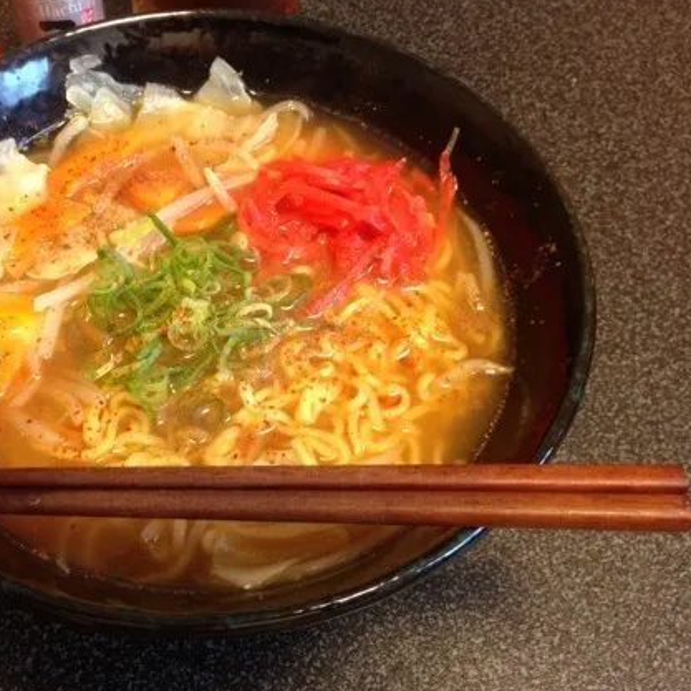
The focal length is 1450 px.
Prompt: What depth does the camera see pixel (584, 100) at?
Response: 53.2 cm

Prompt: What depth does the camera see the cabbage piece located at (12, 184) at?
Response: 46.7 cm

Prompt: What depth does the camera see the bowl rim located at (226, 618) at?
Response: 34.8 cm

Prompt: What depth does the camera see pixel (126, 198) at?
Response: 47.3 cm

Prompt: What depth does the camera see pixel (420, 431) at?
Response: 42.5 cm

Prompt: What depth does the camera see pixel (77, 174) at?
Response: 47.8 cm

